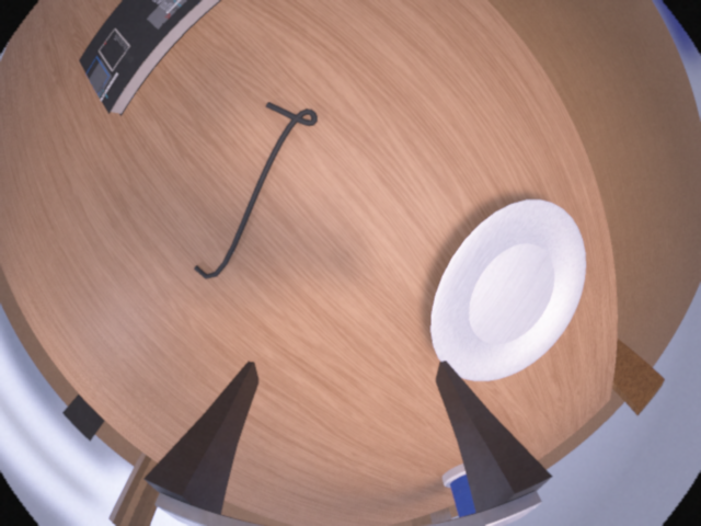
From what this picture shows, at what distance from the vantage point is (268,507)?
15.87 inches

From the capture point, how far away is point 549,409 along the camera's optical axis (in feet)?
0.961

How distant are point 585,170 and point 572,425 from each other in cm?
57.6

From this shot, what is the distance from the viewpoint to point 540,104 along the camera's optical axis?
15.3cm

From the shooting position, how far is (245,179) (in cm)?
17.5

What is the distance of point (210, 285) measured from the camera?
0.202m

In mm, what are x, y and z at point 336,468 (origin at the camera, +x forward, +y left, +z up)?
(307, 22, -324)

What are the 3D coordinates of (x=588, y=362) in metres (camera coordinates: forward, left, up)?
(0.263, -0.395, -0.164)

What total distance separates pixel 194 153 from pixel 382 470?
19.16 inches

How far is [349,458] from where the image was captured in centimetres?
29.5

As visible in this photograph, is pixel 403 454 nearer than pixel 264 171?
No

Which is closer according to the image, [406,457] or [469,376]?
[469,376]

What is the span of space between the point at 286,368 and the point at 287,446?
0.532ft

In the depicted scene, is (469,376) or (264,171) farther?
(469,376)

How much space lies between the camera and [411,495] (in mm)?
371

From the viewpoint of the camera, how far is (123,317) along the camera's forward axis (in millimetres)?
214

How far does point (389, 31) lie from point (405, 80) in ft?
0.158

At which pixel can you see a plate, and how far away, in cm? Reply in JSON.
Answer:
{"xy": [509, 290], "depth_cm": 20.7}
